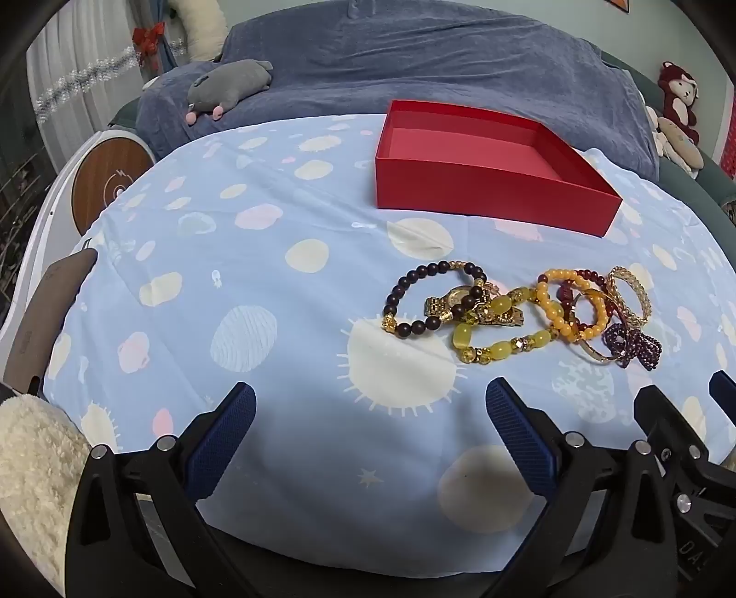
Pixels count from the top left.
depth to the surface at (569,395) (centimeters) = 12.7
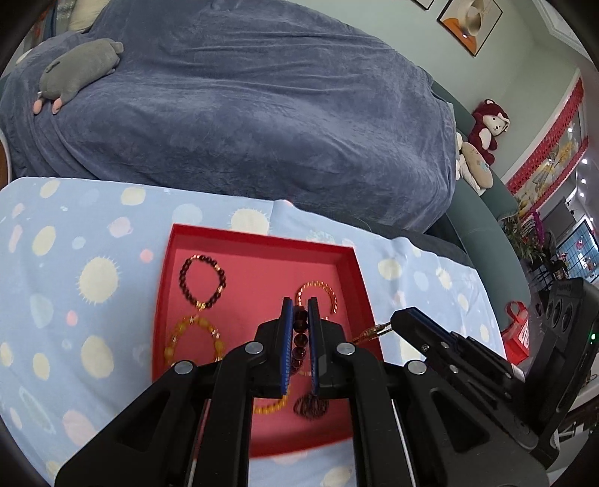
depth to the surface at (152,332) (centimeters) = 19.9
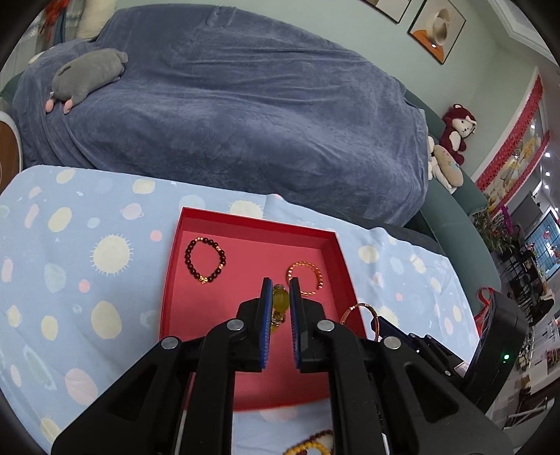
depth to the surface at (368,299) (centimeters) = 33.9
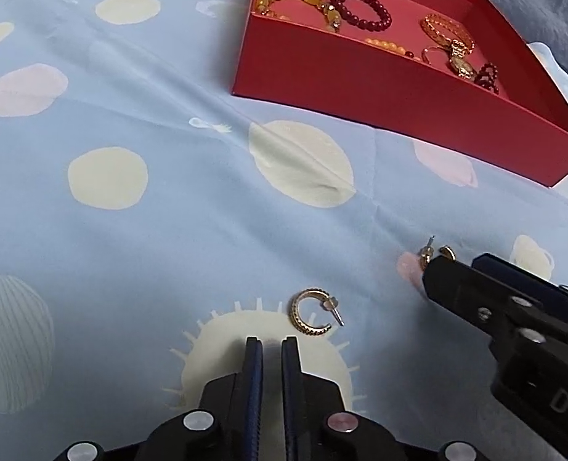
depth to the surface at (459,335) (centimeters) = 15.1
